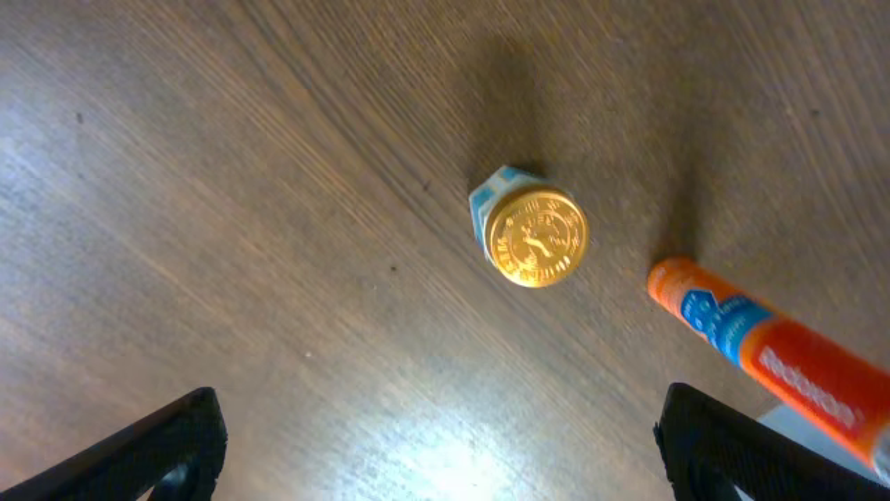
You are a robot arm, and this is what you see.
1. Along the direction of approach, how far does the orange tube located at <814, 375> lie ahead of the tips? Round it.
4 cm.
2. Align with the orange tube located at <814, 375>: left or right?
Right.
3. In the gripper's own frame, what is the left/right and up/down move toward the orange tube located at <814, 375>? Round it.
Right: 12 cm; down: 3 cm.
